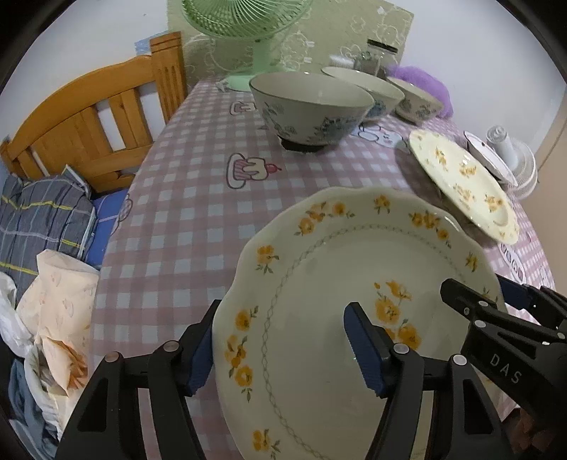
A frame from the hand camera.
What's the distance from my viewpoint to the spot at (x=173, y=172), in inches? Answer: Approx. 7.4 inches.
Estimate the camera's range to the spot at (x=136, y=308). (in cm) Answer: Approx. 12.1 centimeters.
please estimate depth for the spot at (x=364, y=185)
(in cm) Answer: Approx. 20.0 centimeters.
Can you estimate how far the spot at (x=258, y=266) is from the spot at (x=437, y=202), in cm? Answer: Approx. 22.0 centimeters.
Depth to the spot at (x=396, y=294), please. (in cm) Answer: Approx. 13.6 centimeters.
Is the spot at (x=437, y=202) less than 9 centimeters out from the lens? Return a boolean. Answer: False
